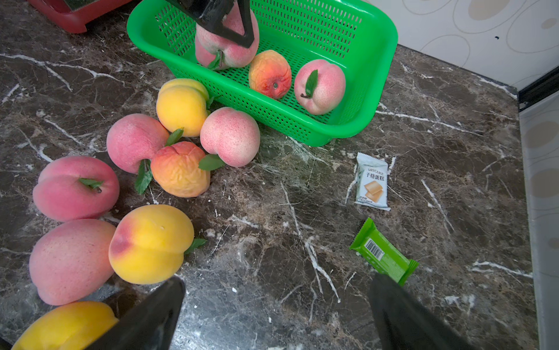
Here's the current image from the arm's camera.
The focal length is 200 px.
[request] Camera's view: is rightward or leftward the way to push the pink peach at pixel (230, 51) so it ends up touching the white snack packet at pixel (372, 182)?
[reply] rightward
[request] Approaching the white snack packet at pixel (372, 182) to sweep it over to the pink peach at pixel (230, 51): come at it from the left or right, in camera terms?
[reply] right
